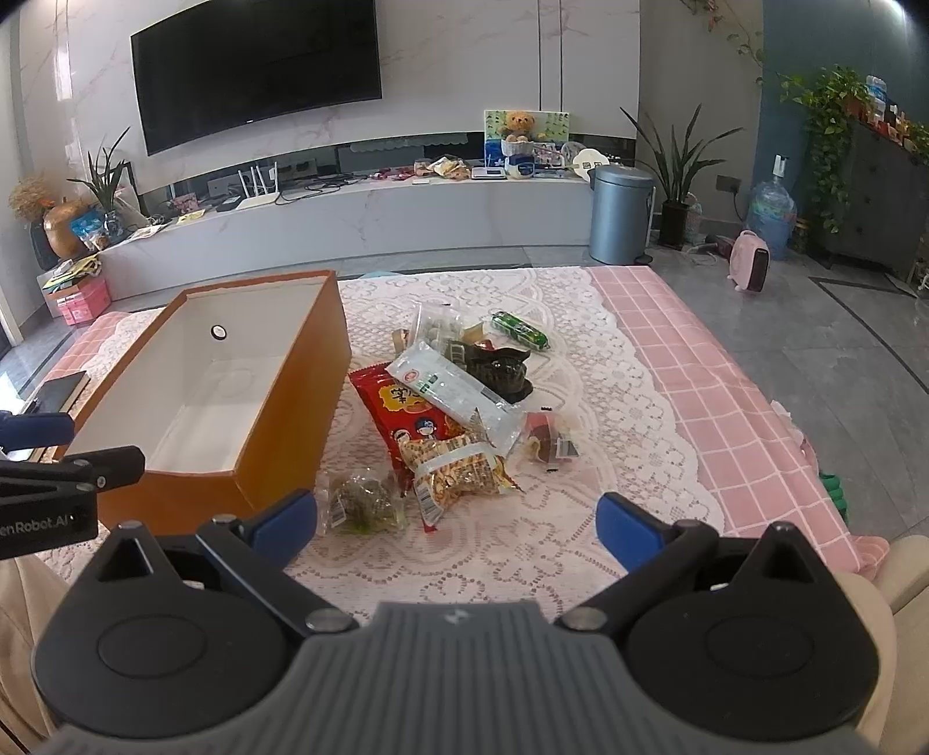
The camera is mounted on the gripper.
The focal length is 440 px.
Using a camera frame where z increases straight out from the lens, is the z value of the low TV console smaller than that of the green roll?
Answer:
no
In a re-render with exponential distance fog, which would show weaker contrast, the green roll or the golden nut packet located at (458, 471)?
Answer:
the green roll
